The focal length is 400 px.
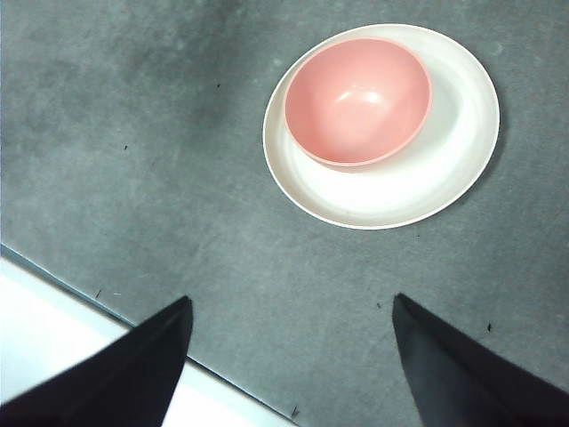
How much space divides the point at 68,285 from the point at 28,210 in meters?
0.12

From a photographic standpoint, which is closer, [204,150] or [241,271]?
[241,271]

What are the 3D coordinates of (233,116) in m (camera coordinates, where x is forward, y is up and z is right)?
(0.433, 0.103, -0.063)

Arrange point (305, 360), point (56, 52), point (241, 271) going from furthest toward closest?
1. point (56, 52)
2. point (241, 271)
3. point (305, 360)

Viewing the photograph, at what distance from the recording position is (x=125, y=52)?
1.660 ft

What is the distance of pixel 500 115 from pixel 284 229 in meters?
0.22

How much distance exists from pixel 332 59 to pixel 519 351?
0.28 metres

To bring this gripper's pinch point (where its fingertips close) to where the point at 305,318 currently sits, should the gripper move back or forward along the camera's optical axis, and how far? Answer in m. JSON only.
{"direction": "forward", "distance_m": 0.221}

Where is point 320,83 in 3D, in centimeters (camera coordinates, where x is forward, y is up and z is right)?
(37.9, 12.2, 2.7)

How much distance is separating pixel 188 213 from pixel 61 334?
0.17m

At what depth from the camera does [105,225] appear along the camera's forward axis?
42.9cm

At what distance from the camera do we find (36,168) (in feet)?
1.58

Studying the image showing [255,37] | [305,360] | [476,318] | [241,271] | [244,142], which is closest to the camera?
[476,318]

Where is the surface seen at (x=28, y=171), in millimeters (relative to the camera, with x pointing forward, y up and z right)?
(484, 49, -315)

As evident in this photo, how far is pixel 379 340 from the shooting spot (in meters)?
0.32

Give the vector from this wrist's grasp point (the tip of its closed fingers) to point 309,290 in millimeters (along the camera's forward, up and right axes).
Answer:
(227, -39, 15)

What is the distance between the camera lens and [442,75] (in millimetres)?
378

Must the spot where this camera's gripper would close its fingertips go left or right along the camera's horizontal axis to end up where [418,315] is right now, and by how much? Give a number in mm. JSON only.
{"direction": "right", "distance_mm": 32}

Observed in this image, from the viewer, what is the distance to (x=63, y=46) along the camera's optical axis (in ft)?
1.78

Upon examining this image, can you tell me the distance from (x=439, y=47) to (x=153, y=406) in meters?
0.39

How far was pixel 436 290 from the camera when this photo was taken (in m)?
0.32

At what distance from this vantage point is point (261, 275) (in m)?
0.37

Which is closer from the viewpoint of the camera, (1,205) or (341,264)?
(341,264)

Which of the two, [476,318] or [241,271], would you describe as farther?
[241,271]

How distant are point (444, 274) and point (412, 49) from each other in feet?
0.72

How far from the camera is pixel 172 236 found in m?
0.40

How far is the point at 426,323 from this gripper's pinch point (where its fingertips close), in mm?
40
